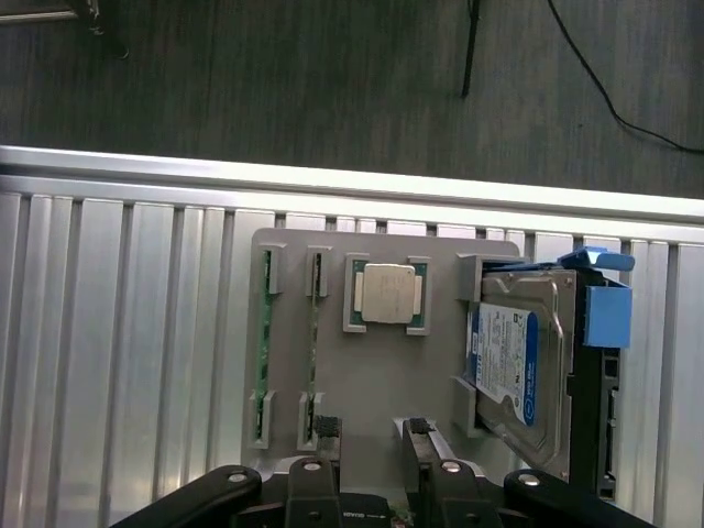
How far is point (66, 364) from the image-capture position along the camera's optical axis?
1.085 feet

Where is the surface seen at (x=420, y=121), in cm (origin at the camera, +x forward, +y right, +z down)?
(118.7, 19.1, -40.5)

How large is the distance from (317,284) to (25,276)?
0.228 metres

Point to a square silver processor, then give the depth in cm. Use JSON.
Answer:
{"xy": [387, 293], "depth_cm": 32.0}

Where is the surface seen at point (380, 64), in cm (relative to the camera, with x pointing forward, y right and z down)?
(118.7, 8.0, -56.4)

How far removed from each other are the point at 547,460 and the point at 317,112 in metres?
1.116

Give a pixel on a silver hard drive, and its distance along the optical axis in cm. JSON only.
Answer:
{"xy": [516, 369], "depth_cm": 23.9}

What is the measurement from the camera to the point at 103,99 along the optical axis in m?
1.152

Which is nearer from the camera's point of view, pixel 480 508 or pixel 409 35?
pixel 480 508

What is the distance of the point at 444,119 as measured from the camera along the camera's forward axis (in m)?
1.190

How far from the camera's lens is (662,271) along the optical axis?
350 millimetres

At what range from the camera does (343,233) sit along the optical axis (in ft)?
1.098

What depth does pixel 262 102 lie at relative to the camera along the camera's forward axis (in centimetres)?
116.9

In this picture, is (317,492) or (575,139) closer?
(317,492)

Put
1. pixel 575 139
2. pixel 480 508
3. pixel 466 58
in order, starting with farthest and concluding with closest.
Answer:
pixel 575 139, pixel 466 58, pixel 480 508

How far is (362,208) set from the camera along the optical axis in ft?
1.124

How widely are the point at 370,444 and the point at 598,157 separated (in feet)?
3.929

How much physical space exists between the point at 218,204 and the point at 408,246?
0.499 feet

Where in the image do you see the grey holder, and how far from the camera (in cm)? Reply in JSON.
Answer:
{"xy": [363, 380], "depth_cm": 33.0}

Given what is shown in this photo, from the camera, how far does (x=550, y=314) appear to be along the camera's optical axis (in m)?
0.206
